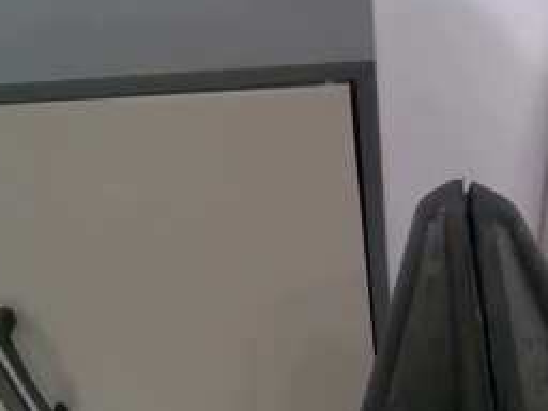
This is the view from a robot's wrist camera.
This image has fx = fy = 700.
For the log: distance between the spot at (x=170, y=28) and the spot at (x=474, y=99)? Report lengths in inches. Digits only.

12.4

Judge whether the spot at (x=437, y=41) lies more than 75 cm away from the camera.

No.

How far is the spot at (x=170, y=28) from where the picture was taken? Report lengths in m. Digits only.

0.409

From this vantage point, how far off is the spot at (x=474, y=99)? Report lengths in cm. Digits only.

61.7

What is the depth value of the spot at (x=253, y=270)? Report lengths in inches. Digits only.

16.0

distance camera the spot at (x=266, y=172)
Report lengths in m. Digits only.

0.370

